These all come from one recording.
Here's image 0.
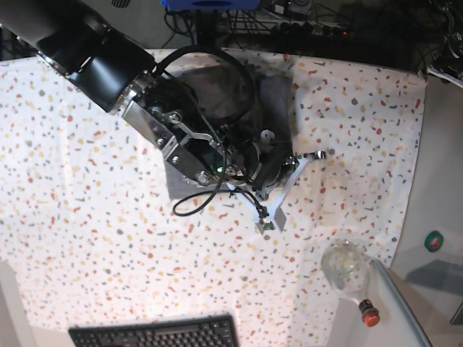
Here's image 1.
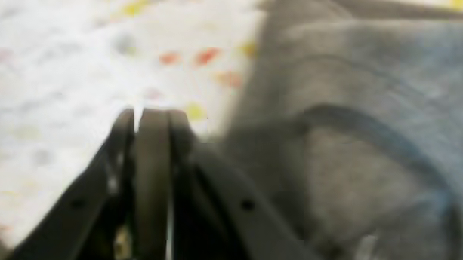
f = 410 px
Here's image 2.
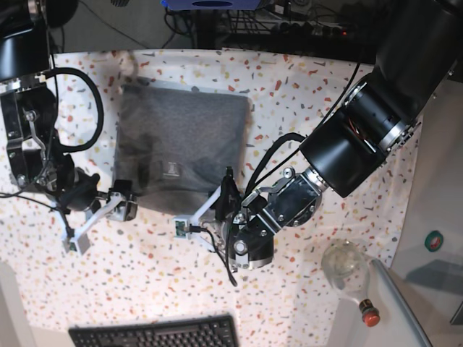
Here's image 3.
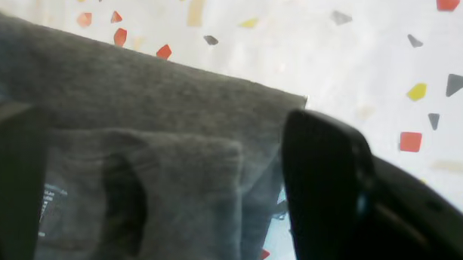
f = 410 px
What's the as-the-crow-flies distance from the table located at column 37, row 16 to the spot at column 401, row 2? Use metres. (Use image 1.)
Close to 0.207 m.
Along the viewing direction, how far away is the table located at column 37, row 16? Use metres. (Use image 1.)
It's 0.260 m away.
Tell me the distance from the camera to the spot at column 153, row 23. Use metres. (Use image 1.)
Depth: 0.235 m.
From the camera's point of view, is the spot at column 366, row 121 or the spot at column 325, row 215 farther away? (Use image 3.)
The spot at column 366, row 121 lies farther out.
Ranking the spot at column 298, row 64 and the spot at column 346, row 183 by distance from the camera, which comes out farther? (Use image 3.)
I think the spot at column 298, row 64.
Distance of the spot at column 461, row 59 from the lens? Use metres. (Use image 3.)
It's 0.213 m away.
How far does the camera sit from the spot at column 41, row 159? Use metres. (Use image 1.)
Its depth is about 0.270 m.
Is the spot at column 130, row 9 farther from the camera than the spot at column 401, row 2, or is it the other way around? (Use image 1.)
My answer is the spot at column 130, row 9.
